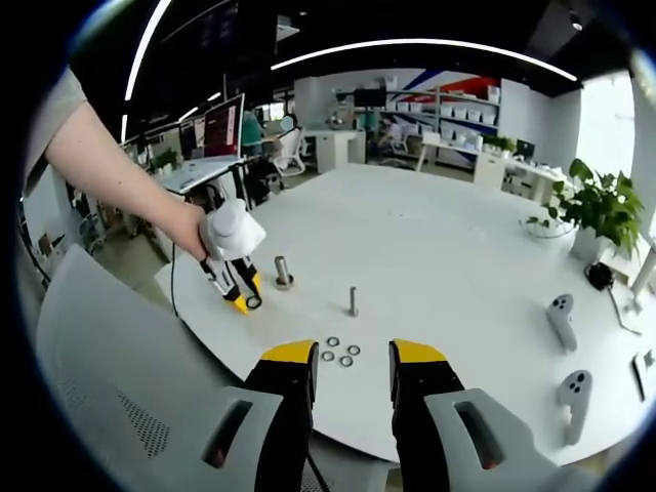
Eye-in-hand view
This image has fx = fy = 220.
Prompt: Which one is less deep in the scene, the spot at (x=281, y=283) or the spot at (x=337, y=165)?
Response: the spot at (x=281, y=283)

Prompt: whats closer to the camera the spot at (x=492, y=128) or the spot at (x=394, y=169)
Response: the spot at (x=394, y=169)

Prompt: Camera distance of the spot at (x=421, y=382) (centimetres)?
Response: 6.8 cm

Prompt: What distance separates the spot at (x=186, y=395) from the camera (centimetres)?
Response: 19.7 cm

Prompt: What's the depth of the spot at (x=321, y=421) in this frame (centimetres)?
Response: 19.6 cm

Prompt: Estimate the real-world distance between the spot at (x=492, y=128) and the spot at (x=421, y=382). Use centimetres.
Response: 536.0 cm

